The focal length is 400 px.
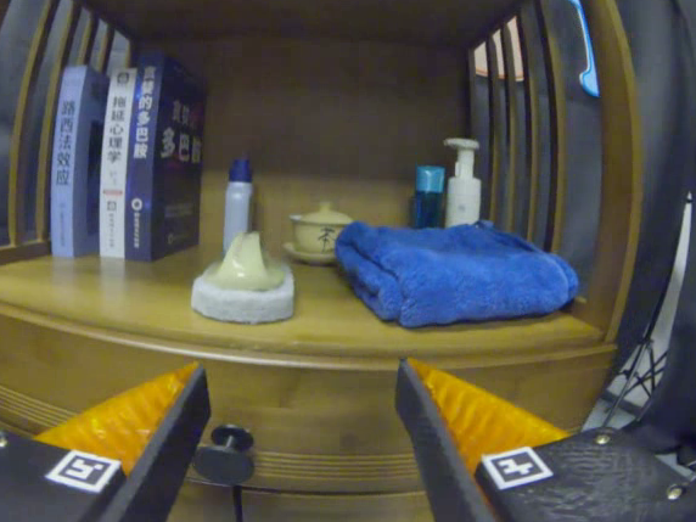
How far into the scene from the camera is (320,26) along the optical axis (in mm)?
447

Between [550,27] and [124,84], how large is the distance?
46.5 centimetres

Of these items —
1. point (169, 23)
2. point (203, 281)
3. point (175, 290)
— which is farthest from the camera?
point (169, 23)

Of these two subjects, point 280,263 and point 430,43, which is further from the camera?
point 430,43

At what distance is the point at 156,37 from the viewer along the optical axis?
45.3cm

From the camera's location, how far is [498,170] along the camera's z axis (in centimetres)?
45.3

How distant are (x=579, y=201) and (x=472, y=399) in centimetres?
66.1

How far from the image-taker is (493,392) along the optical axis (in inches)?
9.02

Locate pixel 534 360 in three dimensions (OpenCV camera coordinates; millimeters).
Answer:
(119, 75, 228)

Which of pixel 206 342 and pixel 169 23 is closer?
pixel 206 342

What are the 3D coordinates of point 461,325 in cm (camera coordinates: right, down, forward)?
(7.8, 5.2, 26.5)

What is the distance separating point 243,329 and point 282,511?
6.25 inches

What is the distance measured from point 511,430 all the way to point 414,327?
163 millimetres

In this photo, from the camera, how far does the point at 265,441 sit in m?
0.217

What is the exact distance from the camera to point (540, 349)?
0.243m

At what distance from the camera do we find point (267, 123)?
518 millimetres

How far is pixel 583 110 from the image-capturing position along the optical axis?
1.969ft
